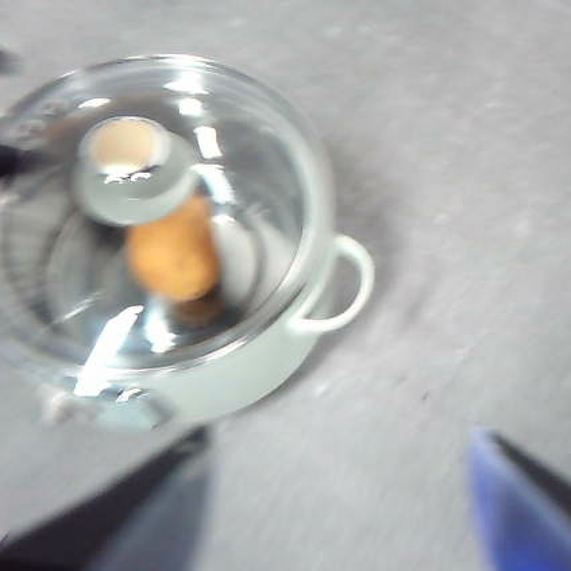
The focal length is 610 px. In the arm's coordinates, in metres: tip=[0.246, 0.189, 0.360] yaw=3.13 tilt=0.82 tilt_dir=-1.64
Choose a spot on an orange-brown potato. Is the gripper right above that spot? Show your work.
Orange-brown potato: at (173, 259)
Going straight down, the gripper lands at: (310, 560)
Gap right in the picture ≈ -0.104 m
Gap up in the picture ≈ 0.186 m
Picture right, in the arm's axes = (cos(yaw), sin(yaw)) = (cos(3.13), sin(3.13)) = (-1.000, 0.012)
Picture up, in the arm's axes = (-sin(yaw), cos(yaw)) = (-0.012, -1.000)
Move = gap right * picture right + gap up * picture up = -0.104 * (-1.000, 0.012) + 0.186 * (-0.012, -1.000) = (0.102, -0.187) m
New position = tip + move = (0.246, 0.189) + (0.102, -0.187) = (0.348, 0.002) m
Distance to move = sqrt(0.102^2 + (-0.187)^2) = 0.213 m
Lined up (within 0.02 m)? 0.213 >= 0.02, so no
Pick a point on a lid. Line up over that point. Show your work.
Lid: at (166, 230)
Going straight down, the gripper lands at: (310, 560)
Gap right in the picture ≈ -0.108 m
Gap up in the picture ≈ 0.202 m
Picture right, in the arm's axes = (cos(yaw), sin(yaw)) = (cos(3.13), sin(3.13)) = (-1.000, 0.012)
Picture up, in the arm's axes = (-sin(yaw), cos(yaw)) = (-0.012, -1.000)
Move = gap right * picture right + gap up * picture up = -0.108 * (-1.000, 0.012) + 0.202 * (-0.012, -1.000) = (0.106, -0.203) m
New position = tip + move = (0.246, 0.189) + (0.106, -0.203) = (0.352, -0.014) m
Distance to move = sqrt(0.106^2 + (-0.203)^2) = 0.229 m
Already lined up (within 0.02 m)? 0.229 >= 0.02, so no
